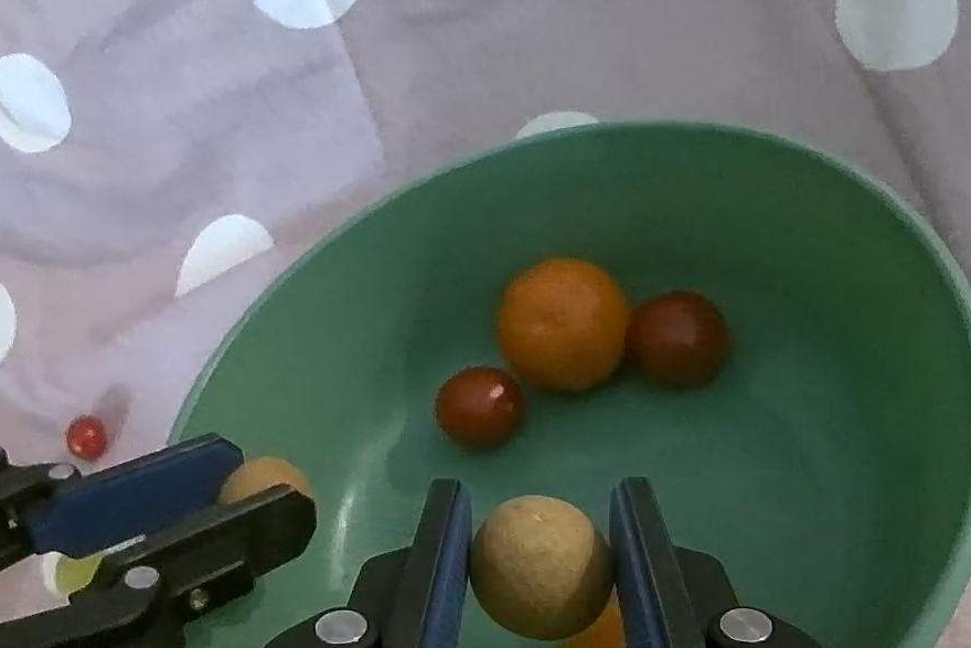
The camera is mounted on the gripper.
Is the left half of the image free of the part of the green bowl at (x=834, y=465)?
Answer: Yes.
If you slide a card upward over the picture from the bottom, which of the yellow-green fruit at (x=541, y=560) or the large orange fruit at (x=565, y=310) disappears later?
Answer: The large orange fruit.
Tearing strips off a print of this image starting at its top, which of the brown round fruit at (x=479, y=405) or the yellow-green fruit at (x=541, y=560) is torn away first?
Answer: The brown round fruit.
